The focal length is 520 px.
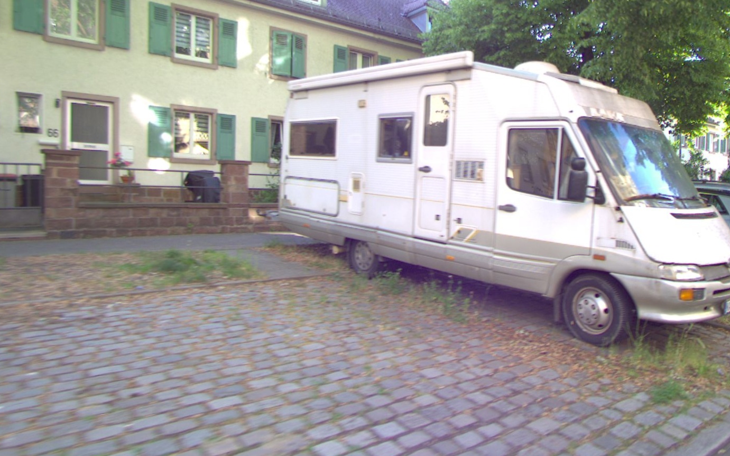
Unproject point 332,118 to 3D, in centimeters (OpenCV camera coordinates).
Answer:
(-47, -159, 787)

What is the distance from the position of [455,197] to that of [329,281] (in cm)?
229

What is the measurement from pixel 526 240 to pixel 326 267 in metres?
3.56

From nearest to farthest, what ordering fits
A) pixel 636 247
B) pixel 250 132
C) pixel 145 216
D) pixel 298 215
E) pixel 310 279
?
pixel 636 247, pixel 310 279, pixel 298 215, pixel 145 216, pixel 250 132

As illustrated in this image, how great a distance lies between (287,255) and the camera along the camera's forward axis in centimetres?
894

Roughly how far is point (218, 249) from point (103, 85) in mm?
8083

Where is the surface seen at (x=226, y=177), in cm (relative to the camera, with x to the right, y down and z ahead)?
(-309, -111, 1215)

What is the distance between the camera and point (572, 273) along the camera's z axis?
5320mm

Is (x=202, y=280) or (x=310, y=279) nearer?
(x=202, y=280)

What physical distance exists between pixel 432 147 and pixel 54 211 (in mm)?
7711

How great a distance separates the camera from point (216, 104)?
626 inches

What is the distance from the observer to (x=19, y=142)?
1330 centimetres

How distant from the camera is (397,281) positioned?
7.05m

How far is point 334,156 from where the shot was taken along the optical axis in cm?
794

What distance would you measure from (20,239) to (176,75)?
6854 millimetres

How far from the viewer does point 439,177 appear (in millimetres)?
6231

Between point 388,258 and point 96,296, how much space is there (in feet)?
11.6

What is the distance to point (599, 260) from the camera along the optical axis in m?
4.71

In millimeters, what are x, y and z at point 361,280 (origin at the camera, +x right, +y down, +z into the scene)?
(-29, 659, 6974)

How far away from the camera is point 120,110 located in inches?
570

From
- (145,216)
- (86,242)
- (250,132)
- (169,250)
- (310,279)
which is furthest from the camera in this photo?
(250,132)

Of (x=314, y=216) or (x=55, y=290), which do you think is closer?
(x=55, y=290)

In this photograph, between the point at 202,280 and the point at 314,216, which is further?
the point at 314,216
